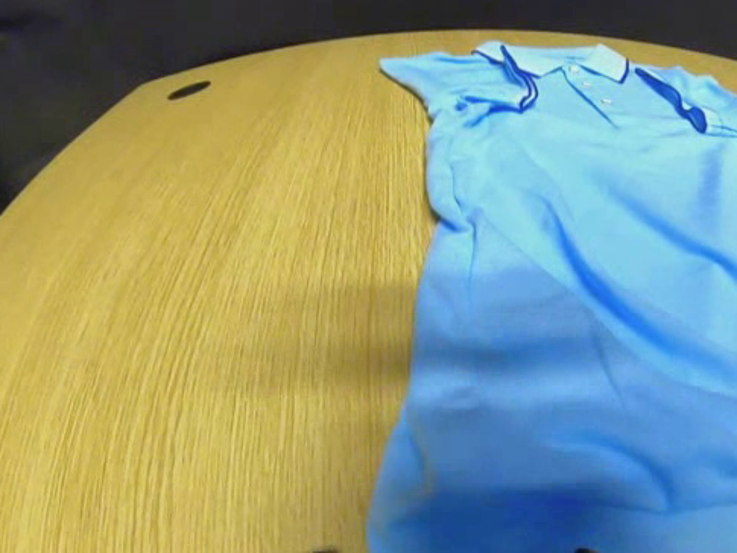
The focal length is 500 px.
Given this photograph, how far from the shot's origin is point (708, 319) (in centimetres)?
17.2

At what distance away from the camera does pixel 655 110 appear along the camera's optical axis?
1.173 feet

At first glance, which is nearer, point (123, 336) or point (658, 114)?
point (123, 336)

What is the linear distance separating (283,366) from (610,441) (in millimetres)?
134

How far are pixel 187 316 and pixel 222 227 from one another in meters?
0.080

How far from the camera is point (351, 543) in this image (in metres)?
0.137

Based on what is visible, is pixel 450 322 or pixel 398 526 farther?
pixel 450 322

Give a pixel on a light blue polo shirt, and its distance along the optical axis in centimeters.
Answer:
(667,328), 16.9 centimeters

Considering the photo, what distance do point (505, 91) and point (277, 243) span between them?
0.245 m

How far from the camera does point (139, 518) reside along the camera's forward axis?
15.6cm

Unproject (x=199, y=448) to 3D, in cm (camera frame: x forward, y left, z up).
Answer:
(17.7, 7.1, -7.4)

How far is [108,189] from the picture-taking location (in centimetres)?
38.9

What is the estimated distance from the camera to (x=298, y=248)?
0.855ft

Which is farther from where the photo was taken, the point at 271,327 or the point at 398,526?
the point at 271,327

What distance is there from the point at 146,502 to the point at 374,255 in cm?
16.6

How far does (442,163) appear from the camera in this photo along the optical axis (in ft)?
0.944

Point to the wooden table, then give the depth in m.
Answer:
(136, 360), 0.222 m

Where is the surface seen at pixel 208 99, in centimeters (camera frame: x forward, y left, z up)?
(51.9, 19.1, 24.3)

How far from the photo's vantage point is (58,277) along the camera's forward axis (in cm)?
30.0
